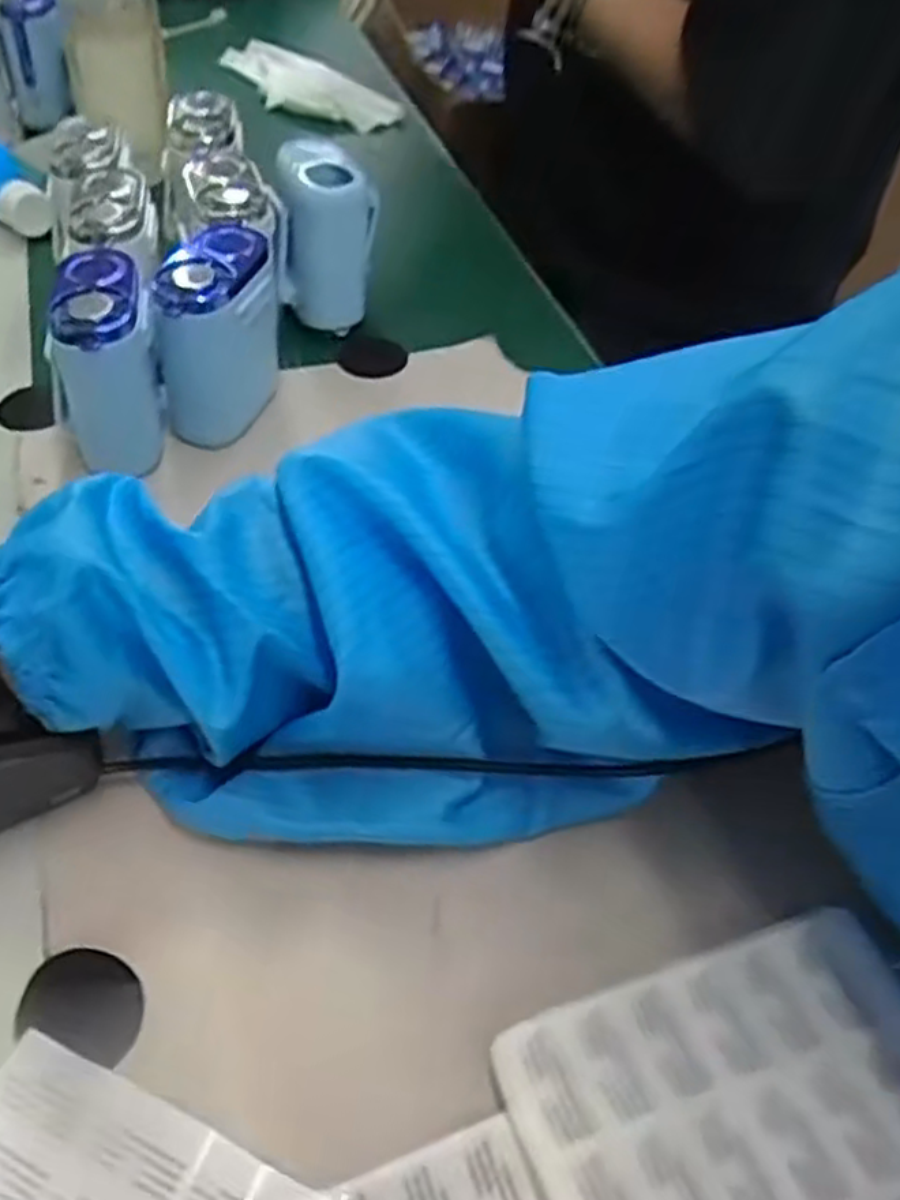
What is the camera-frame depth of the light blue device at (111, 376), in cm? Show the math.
Edges: (86, 249), (117, 473)
Real size across the line of sight ~ 10.1 cm
Apparent size = sqrt((117 - 86)**2 + (473 - 249)**2) = 226 px
Focal length ~ 920 px
Depth = focal length * real size / apparent size = 920 * 10.1 / 226 = 41.1 cm
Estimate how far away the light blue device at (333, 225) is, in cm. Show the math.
Edges: (323, 140), (338, 336)
Real size across the line of sight ~ 10.3 cm
Apparent size = sqrt((338 - 323)**2 + (336 - 140)**2) = 197 px
Depth = focal length * real size / apparent size = 920 * 10.3 / 197 = 48.1 cm
